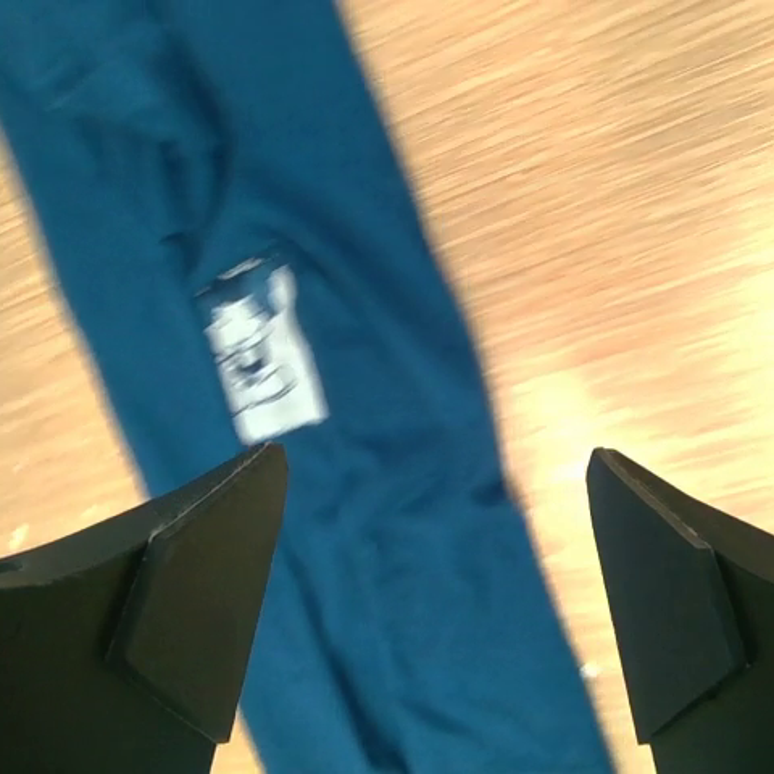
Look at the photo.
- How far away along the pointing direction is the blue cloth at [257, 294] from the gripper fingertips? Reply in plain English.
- 7.2 inches or so.
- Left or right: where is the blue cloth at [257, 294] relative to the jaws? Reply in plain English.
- Left, that's it.
